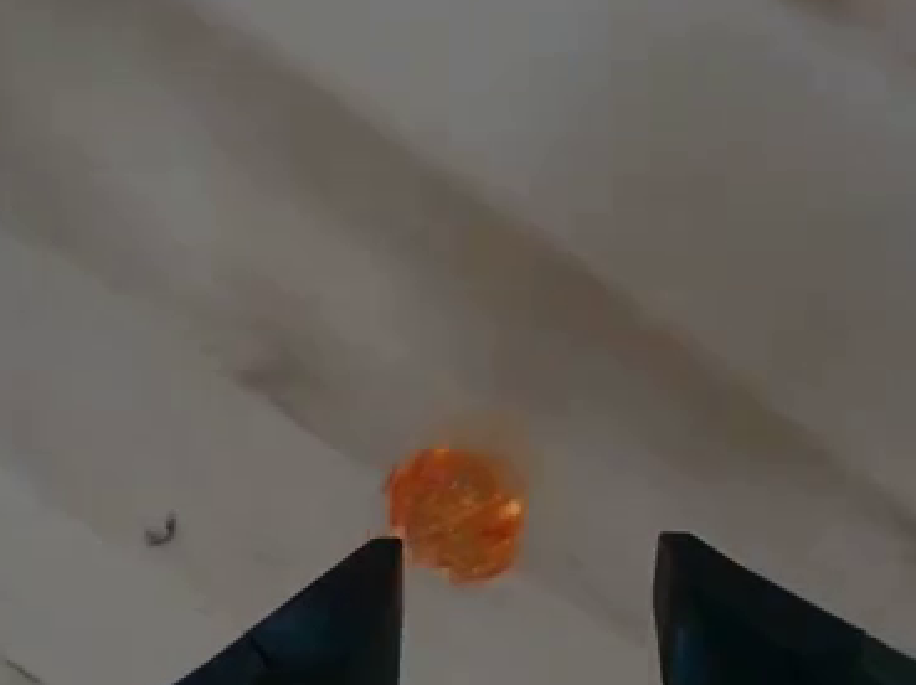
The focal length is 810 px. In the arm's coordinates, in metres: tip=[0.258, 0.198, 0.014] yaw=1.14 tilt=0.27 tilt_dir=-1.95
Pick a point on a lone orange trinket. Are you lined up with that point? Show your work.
Lone orange trinket: pixel (450, 517)
Where the gripper would land: (560, 485)
Gap right in the picture ≈ -0.018 m
Gap up in the picture ≈ -0.007 m
Picture right, in the arm's axes = (cos(yaw), sin(yaw)) = (cos(1.14), sin(1.14)) = (0.418, 0.909)
Picture up, in the arm's axes = (-sin(yaw), cos(yaw)) = (-0.909, 0.418)
Move = gap right * picture right + gap up * picture up = -0.018 * (0.418, 0.909) + (-0.007) * (-0.909, 0.418) = (-0.001, -0.019) m
New position = tip + move = (0.258, 0.198) + (-0.001, -0.019) = (0.257, 0.179) m
Length of the move = sqrt((-0.001)^2 + (-0.019)^2) = 0.019 m
Lined up (within 0.02 m)? 0.019 < 0.02, so yes
